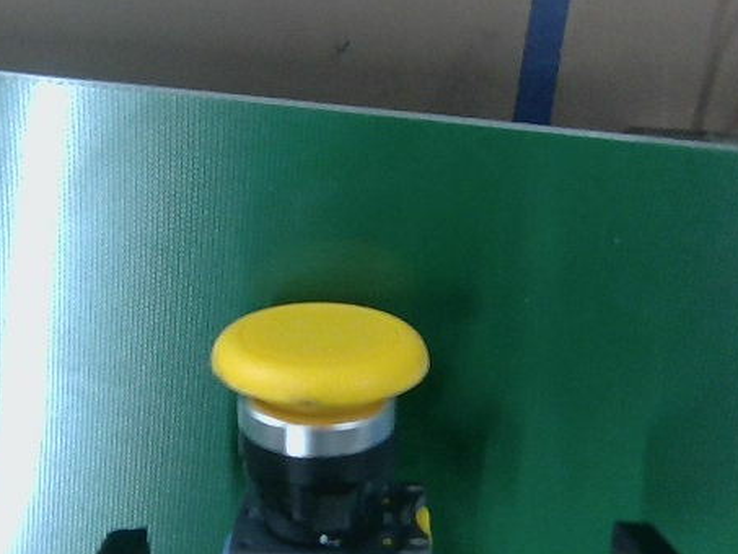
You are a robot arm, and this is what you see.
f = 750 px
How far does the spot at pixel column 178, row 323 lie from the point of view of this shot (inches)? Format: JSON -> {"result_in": 6.2}
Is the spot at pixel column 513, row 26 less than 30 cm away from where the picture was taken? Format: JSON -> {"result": true}
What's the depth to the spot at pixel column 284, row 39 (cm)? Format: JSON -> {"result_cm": 21.2}
